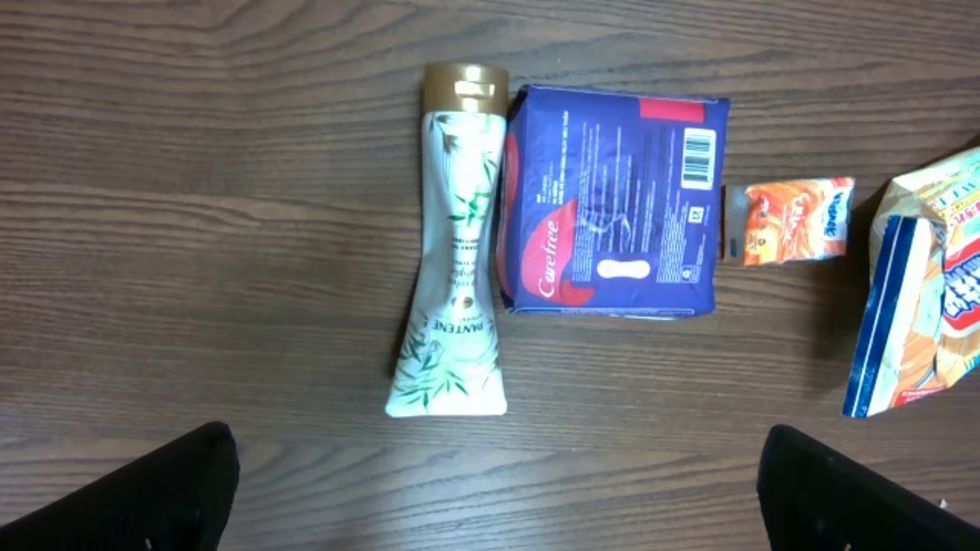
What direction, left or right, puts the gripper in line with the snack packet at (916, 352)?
I'd say right.

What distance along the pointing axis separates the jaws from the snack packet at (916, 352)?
Still 17.6 centimeters.

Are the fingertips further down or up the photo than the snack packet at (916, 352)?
The fingertips are further down in the photo.

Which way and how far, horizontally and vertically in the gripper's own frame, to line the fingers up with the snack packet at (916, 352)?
You'd move 25.6 centimeters right and 9.9 centimeters down.

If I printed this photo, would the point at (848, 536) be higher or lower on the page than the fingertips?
In the photo, the point at (848, 536) appears lower than the fingertips.

